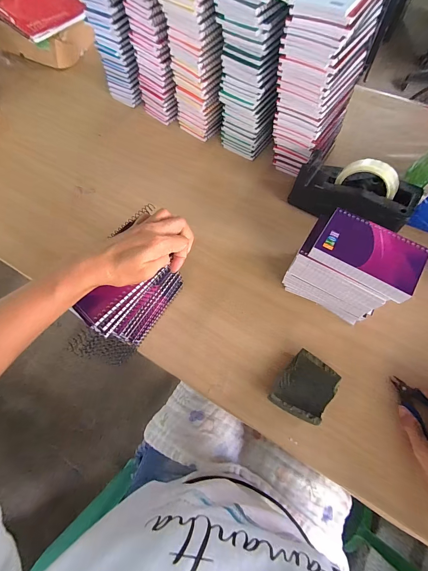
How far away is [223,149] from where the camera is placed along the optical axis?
0.66m

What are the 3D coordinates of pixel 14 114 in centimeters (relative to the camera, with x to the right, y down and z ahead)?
(-54.3, -46.5, 75.2)

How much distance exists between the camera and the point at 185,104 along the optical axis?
634 millimetres

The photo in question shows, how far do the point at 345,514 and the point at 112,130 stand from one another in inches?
38.65

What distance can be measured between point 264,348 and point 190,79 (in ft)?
1.81

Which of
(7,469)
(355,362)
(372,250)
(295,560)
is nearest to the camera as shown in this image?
(295,560)

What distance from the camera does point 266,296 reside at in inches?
19.30

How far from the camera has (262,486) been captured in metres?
0.50

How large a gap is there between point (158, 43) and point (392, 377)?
74.6 centimetres

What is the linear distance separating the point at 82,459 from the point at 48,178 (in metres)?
1.19

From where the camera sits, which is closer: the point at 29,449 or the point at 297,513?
the point at 297,513

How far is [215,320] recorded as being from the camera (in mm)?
485

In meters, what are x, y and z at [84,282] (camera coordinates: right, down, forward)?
(-0.140, -0.003, 0.300)

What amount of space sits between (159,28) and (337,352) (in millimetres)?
677

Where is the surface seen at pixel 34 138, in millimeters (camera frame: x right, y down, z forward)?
(-460, -376, 708)

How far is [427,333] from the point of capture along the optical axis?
0.46 meters

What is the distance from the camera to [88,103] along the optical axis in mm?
755

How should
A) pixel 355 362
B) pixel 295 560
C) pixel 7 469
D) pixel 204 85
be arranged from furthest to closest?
pixel 7 469
pixel 204 85
pixel 355 362
pixel 295 560

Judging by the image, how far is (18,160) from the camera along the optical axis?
0.67 metres

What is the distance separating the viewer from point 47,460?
3.965ft

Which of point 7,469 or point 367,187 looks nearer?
point 367,187

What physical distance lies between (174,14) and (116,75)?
280 millimetres
